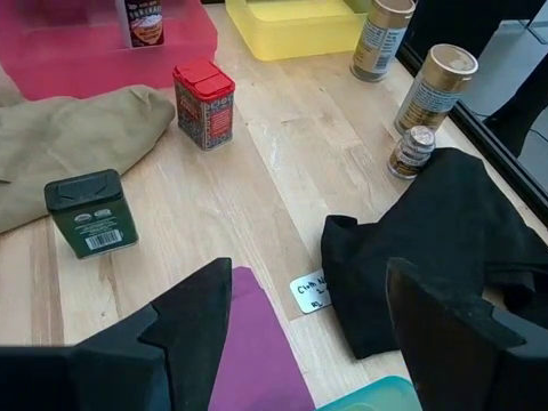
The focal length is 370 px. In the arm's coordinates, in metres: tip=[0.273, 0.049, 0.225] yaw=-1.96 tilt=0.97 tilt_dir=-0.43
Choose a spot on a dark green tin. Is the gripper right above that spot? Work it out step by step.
Dark green tin: at (87, 207)
Going straight down, the gripper lands at: (272, 390)
Offset right in the picture ≈ -0.152 m
Offset up in the picture ≈ 0.123 m
Picture right, in the arm's axes = (cos(yaw), sin(yaw)) = (cos(-1.96), sin(-1.96)) = (-0.379, -0.925)
Picture up, in the arm's axes = (-sin(yaw), cos(yaw)) = (0.925, -0.379)
Move = offset right × picture right + offset up × picture up = -0.152 × (-0.379, -0.925) + 0.123 × (0.925, -0.379) = (0.171, 0.094) m
Target = tip + move = (0.273, 0.049) + (0.171, 0.094) = (0.444, 0.143) m
Distance to move = √(0.171² + 0.094²) = 0.195 m
Lined up (within 0.02 m)? 0.195 ≥ 0.02, so no
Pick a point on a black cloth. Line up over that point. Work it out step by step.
Black cloth: at (452, 227)
Going straight down, the gripper lands at: (272, 390)
Offset right in the picture ≈ 0.187 m
Offset up in the picture ≈ 0.155 m
Picture right, in the arm's axes = (cos(yaw), sin(yaw)) = (cos(-1.96), sin(-1.96)) = (-0.379, -0.925)
Picture up, in the arm's axes = (-sin(yaw), cos(yaw)) = (0.925, -0.379)
Move = offset right × picture right + offset up × picture up = 0.187 × (-0.379, -0.925) + 0.155 × (0.925, -0.379) = (0.073, -0.232) m
Target = tip + move = (0.273, 0.049) + (0.073, -0.232) = (0.346, -0.183) m
Distance to move = √(0.073² + (-0.232)²) = 0.243 m
Lined up already (within 0.02 m)? 0.243 ≥ 0.02, so no
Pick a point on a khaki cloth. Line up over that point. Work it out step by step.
Khaki cloth: at (16, 144)
Going straight down, the gripper lands at: (272, 390)
Offset right in the picture ≈ -0.273 m
Offset up in the picture ≈ 0.232 m
Picture right, in the arm's axes = (cos(yaw), sin(yaw)) = (cos(-1.96), sin(-1.96)) = (-0.379, -0.925)
Picture up, in the arm's axes = (-sin(yaw), cos(yaw)) = (0.925, -0.379)
Move = offset right × picture right + offset up × picture up = -0.273 × (-0.379, -0.925) + 0.232 × (0.925, -0.379) = (0.318, 0.165) m
Target = tip + move = (0.273, 0.049) + (0.318, 0.165) = (0.591, 0.214) m
Distance to move = √(0.318² + 0.165²) = 0.358 m
Lined up already (within 0.02 m)? 0.358 ≥ 0.02, so no
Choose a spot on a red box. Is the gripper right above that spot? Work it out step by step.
Red box: at (204, 85)
Going straight down, the gripper lands at: (272, 390)
Offset right in the picture ≈ -0.075 m
Offset up in the picture ≈ 0.286 m
Picture right, in the arm's axes = (cos(yaw), sin(yaw)) = (cos(-1.96), sin(-1.96)) = (-0.379, -0.925)
Picture up, in the arm's axes = (-sin(yaw), cos(yaw)) = (0.925, -0.379)
Move = offset right × picture right + offset up × picture up = -0.075 × (-0.379, -0.925) + 0.286 × (0.925, -0.379) = (0.293, -0.039) m
Target = tip + move = (0.273, 0.049) + (0.293, -0.039) = (0.566, 0.010) m
Distance to move = √(0.293² + (-0.039)²) = 0.296 m
Lined up (within 0.02 m)? 0.296 ≥ 0.02, so no
